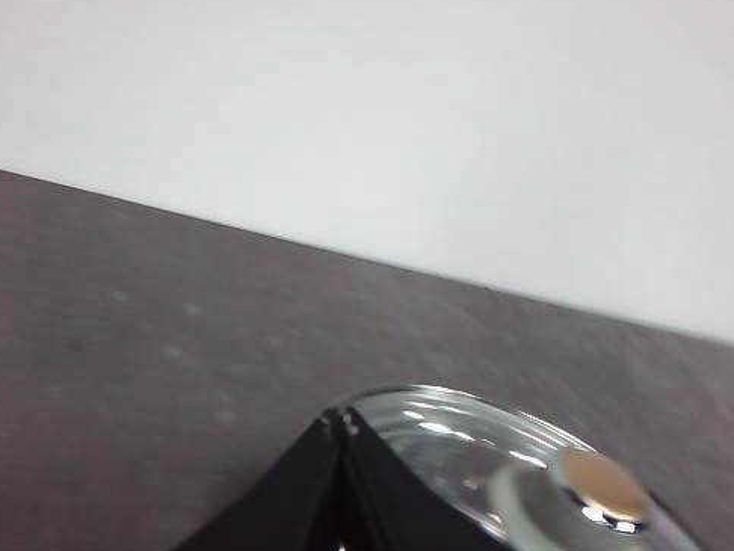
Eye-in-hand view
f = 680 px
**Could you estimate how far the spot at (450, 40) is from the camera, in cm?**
75.0

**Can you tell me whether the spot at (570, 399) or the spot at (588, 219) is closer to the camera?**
spot at (570, 399)

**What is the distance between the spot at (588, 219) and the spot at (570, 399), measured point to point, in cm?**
27.3

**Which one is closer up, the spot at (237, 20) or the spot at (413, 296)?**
spot at (237, 20)

